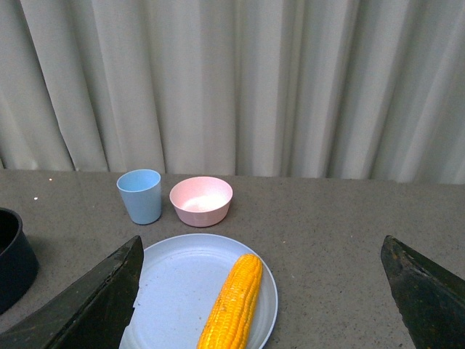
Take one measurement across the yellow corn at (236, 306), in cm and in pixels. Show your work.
Actual size ≈ 4.7 cm
Endpoints: (217, 298), (253, 313)
Apparent size = sqrt((253 - 217)^2 + (313 - 298)^2) = 39 px
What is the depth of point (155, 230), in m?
0.535
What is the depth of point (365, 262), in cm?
46.4
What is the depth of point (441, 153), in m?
0.663
